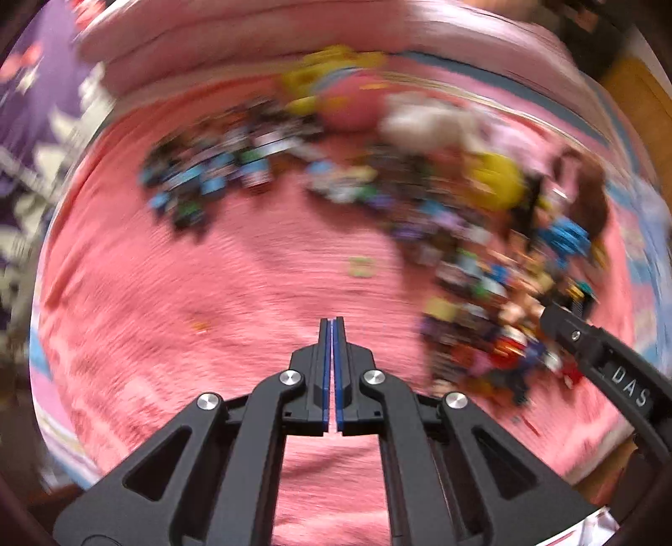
Q: Find the depth of the surface at x=230, y=391.
A: about 22.9 cm
Q: Check: the surface at x=448, y=119 nearer than 40 cm to camera?
A: yes
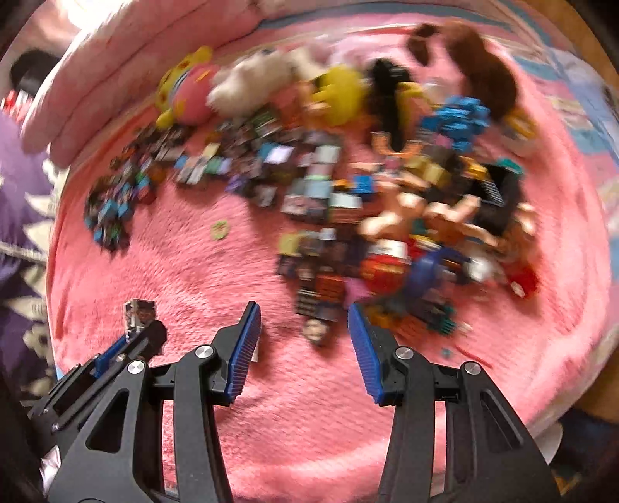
Q: Find the depth of the surface at x=282, y=339.
A: about 22.5 cm
Q: Check: the surface at x=382, y=264 nearer than 8 cm to camera?
A: no
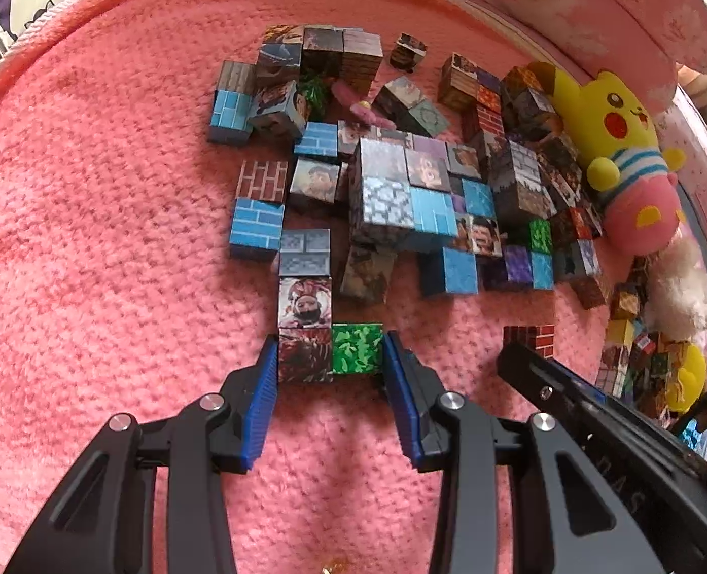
Q: Find the depth of the surface at x=153, y=348.
A: about 10.9 cm
Q: Check: the surface at x=145, y=456 nearer than 12 cm to camera?
A: yes
